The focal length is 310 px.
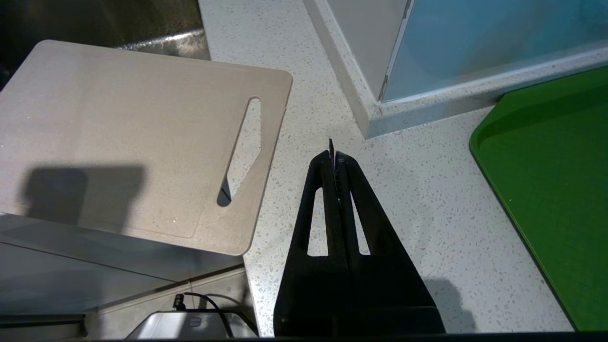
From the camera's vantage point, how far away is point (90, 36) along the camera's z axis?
67.5 cm

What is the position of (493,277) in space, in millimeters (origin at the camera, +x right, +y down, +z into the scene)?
(199, 111, 317)

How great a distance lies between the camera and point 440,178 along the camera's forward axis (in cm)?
37.4

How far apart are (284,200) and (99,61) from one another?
1.178ft

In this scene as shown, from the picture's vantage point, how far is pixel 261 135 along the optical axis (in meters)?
0.41

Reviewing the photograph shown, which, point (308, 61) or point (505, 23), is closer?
point (505, 23)

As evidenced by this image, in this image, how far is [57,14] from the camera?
2.036 feet

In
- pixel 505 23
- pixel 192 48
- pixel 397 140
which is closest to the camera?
pixel 505 23

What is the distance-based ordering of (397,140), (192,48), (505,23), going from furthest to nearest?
(192,48) > (397,140) > (505,23)

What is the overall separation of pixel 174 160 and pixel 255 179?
11.0 centimetres

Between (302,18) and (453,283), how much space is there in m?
0.44

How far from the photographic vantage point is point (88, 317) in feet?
4.06

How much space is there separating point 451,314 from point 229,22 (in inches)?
20.22

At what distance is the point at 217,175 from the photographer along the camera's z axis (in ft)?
1.25

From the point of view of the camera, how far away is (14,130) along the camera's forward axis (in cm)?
40.9

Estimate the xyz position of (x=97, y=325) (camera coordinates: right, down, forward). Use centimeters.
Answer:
(-82.9, 61.5, 121.0)

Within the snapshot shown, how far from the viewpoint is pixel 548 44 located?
355mm

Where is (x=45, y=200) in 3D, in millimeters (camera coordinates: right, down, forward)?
(-315, 35, 368)

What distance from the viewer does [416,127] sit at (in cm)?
40.7

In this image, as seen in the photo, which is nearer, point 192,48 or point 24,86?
point 24,86

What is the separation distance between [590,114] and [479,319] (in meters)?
0.33

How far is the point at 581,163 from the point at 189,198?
48.9cm

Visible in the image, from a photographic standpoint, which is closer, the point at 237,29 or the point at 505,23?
the point at 505,23
